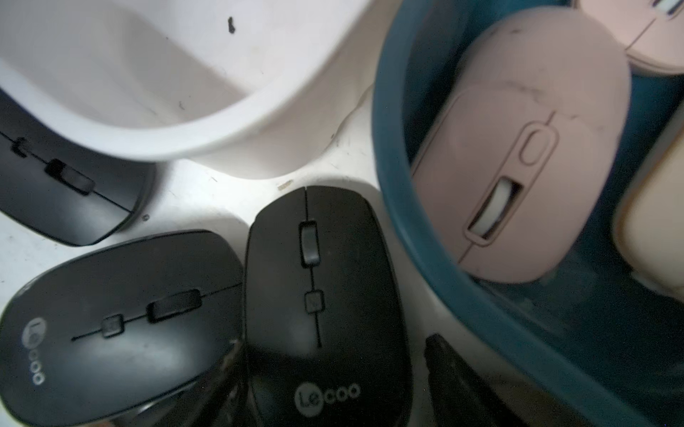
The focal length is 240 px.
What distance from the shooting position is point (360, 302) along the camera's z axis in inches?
3.21

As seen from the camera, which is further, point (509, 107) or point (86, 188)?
point (86, 188)

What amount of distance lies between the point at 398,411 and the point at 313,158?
95mm

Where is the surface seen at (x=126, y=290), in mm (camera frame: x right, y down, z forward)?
(-80, 28, 89)

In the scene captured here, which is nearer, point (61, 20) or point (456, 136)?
point (456, 136)

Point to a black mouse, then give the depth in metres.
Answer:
(322, 295), 0.081 metres

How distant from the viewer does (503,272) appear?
8.1 centimetres

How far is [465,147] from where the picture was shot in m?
0.08

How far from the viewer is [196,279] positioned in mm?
94

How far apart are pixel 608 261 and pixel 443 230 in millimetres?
77

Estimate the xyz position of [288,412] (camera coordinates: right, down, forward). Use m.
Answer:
(-0.016, 0.059, 0.075)

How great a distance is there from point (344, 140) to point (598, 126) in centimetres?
8.9

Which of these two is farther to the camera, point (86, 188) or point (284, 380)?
point (86, 188)

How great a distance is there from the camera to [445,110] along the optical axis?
3.37 inches

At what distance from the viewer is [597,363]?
0.09 meters

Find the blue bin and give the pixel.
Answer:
(393, 185)

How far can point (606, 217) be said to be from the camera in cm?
10.1

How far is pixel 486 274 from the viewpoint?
3.23 inches

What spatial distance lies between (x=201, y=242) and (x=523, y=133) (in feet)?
0.40
